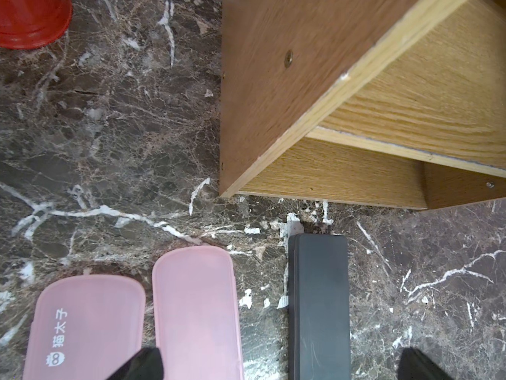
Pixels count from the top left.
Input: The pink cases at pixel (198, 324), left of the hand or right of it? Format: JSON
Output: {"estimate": "left"}
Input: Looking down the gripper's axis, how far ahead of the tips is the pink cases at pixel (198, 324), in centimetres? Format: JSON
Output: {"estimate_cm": 10.5}
